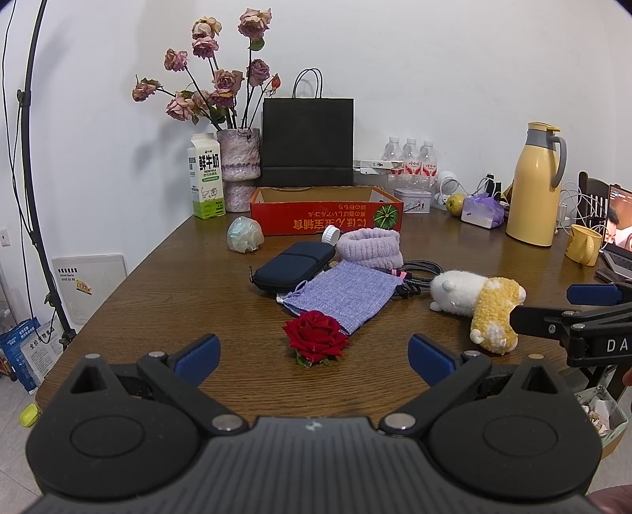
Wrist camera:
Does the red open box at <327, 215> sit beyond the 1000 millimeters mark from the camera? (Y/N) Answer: N
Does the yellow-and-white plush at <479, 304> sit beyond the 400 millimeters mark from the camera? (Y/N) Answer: N
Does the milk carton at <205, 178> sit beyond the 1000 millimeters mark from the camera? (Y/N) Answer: N
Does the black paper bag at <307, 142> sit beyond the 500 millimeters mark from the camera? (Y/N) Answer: Y
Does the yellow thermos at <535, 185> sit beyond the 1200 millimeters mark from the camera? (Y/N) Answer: N
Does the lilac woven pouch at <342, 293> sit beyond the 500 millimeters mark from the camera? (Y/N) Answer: N
